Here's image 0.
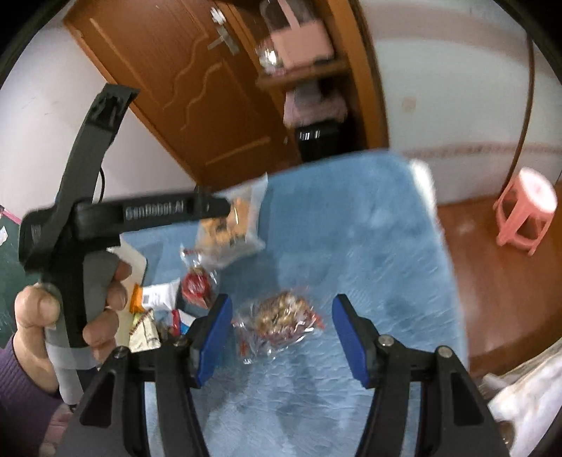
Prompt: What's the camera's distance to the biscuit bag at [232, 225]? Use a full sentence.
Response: The distance between the lens and the biscuit bag at [232, 225] is 24.1 cm.

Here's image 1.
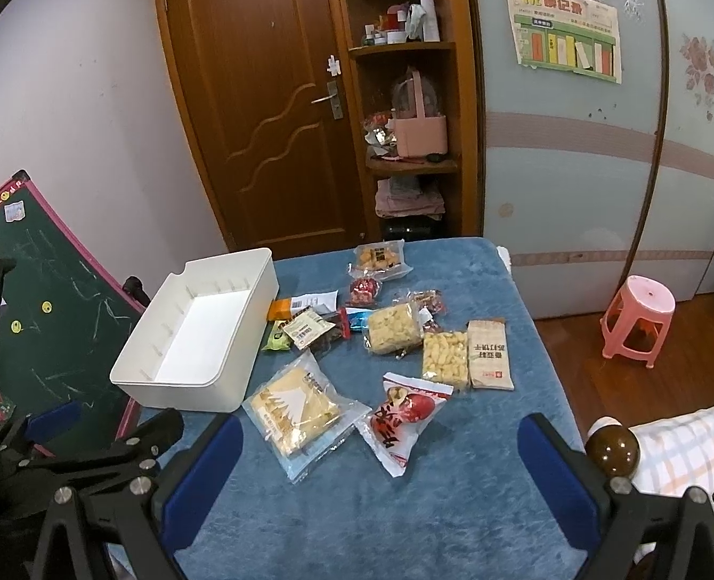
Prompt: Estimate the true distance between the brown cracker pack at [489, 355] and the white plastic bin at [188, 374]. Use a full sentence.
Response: Taking depth into account, the brown cracker pack at [489, 355] and the white plastic bin at [188, 374] are 49.9 cm apart.

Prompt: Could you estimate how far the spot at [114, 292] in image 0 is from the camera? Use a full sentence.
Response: The distance between the lens and the spot at [114, 292] in image 0 is 11.0 cm.

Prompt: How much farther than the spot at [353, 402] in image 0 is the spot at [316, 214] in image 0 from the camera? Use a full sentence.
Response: Taking the spot at [353, 402] in image 0 as the reference, the spot at [316, 214] in image 0 is farther away by 11.1 cm.

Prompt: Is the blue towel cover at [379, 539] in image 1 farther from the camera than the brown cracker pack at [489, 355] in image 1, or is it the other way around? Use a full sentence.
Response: From the camera's viewpoint, the farther of the blue towel cover at [379, 539] in image 1 and the brown cracker pack at [489, 355] in image 1 is the brown cracker pack.

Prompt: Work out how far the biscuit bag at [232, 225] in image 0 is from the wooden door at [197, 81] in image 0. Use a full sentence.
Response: The real-world distance between the biscuit bag at [232, 225] in image 0 and the wooden door at [197, 81] in image 0 is approximately 121.4 cm.

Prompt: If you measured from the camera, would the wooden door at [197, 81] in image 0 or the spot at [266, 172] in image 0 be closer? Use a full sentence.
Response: Of the spot at [266, 172] in image 0 and the wooden door at [197, 81] in image 0, the one nearer the lens is the wooden door at [197, 81] in image 0.

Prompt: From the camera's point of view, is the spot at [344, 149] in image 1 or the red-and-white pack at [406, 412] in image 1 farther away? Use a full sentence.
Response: Given the red-and-white pack at [406, 412] in image 1 and the spot at [344, 149] in image 1, the farther one from the lens is the spot at [344, 149] in image 1.

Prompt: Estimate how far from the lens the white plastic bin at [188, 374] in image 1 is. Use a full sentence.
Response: The camera is separated from the white plastic bin at [188, 374] in image 1 by 51.3 cm.

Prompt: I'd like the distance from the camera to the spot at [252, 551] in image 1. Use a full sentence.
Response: Judging by eye, the spot at [252, 551] in image 1 is 27.0 cm from the camera.

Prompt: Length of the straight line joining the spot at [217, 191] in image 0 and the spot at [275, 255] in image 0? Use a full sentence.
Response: The distance of the spot at [217, 191] in image 0 from the spot at [275, 255] in image 0 is about 149.6 cm.

